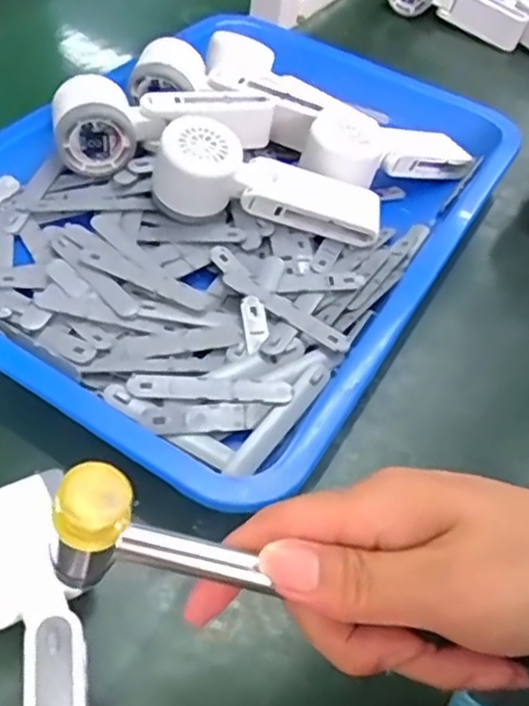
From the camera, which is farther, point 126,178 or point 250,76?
point 250,76

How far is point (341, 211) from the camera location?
479 millimetres

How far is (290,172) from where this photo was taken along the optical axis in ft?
1.571

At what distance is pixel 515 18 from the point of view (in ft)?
2.568

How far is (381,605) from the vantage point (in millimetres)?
213

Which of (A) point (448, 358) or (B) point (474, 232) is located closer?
(A) point (448, 358)

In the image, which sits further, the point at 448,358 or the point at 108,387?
the point at 448,358

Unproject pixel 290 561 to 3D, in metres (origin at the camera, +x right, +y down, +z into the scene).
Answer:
(0.008, 0.070, 0.225)

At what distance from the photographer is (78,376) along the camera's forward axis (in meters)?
0.377

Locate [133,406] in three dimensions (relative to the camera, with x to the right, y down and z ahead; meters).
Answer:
(-0.073, 0.030, 0.368)

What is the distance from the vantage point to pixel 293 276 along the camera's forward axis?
0.458m

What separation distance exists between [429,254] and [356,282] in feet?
0.258

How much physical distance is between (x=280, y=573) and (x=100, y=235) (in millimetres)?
306

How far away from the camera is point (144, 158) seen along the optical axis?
19.42 inches

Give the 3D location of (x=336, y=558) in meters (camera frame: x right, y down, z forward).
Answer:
(0.024, 0.069, 0.225)

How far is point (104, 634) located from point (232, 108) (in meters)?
0.383

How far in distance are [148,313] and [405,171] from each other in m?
0.261

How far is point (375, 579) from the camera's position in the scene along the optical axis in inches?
8.46

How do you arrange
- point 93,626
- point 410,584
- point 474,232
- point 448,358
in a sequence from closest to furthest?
point 410,584 → point 93,626 → point 448,358 → point 474,232

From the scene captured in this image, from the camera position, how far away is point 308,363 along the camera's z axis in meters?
0.405

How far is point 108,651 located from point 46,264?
247 mm

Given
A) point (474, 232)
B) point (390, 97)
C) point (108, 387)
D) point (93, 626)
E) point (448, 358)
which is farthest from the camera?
point (390, 97)
